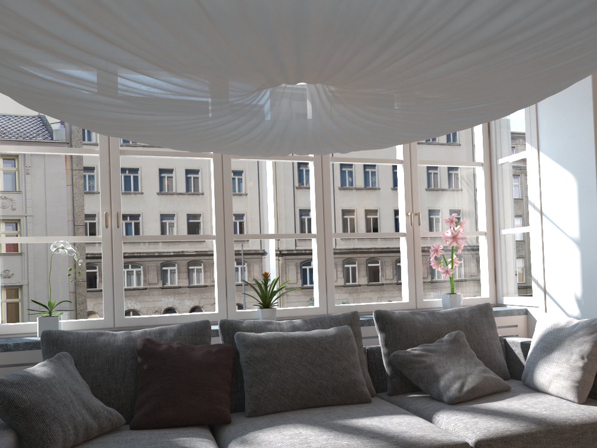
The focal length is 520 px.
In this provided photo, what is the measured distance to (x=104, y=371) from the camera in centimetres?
244

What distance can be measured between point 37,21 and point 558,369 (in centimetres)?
272

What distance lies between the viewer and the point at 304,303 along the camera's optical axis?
5328cm

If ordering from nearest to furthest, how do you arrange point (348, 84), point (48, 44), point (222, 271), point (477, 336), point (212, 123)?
point (48, 44)
point (348, 84)
point (212, 123)
point (477, 336)
point (222, 271)

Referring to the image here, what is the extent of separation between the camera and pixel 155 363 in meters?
2.45

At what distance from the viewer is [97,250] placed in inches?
2240

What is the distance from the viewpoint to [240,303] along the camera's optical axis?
56.2m

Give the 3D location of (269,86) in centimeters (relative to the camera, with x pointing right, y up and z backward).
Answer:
(-5, 25, -96)

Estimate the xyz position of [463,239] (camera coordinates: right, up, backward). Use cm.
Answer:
(114, -11, -360)

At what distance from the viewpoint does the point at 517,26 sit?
0.79 meters

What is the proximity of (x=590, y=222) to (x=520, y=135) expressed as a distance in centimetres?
5559

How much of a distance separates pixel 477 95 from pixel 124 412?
211 centimetres

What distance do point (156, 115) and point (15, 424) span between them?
5.13 feet

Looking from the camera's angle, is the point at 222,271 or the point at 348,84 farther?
the point at 222,271

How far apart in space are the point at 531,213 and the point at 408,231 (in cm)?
84

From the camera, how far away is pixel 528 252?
172ft

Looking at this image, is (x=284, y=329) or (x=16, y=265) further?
(x=16, y=265)

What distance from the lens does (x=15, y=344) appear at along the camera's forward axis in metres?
2.69

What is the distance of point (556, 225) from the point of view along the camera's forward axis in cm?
343

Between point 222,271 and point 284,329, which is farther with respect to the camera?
point 222,271

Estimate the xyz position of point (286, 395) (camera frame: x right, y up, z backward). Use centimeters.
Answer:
(-6, -84, -250)

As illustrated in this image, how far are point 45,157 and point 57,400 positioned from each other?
60142mm

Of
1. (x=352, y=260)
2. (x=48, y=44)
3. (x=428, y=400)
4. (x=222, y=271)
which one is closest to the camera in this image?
(x=48, y=44)
